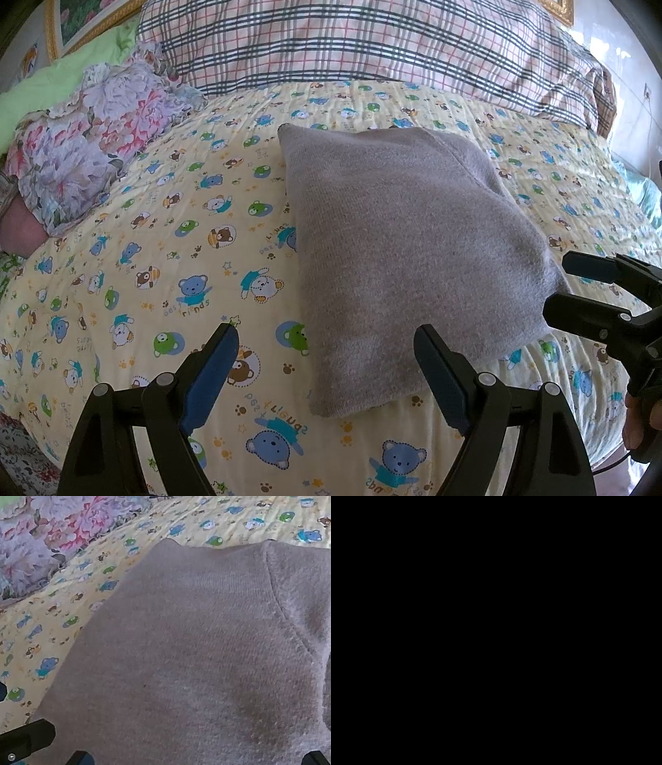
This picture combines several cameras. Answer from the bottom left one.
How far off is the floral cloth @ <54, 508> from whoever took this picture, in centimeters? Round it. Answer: 58
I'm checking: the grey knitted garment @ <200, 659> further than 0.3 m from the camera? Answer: No
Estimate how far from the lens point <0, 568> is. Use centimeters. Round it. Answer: 56
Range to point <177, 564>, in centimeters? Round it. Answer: 27
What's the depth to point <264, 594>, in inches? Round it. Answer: 8
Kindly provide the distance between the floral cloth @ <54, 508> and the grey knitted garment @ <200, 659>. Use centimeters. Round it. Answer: 58
